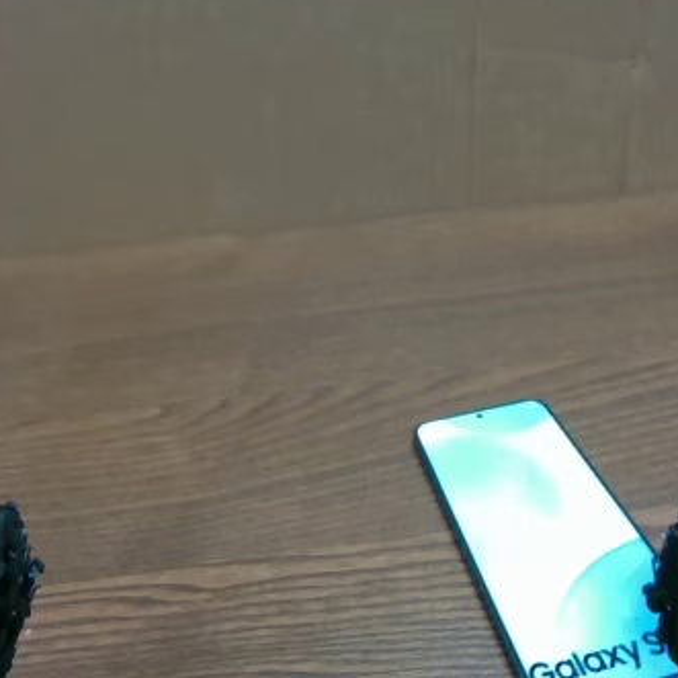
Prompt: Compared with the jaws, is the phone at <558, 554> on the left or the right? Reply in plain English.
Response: To reach the phone at <558, 554>, the hand has to go right.

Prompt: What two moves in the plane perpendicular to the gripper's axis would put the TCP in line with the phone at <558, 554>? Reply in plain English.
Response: The sideways and vertical offset from the gripper's axis to the phone at <558, 554> is 3.3 inches right and 5.6 inches down.

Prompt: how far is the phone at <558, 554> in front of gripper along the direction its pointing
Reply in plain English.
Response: In the gripper's forward direction, the gap from the tips to the phone at <558, 554> measures 5.3 inches.

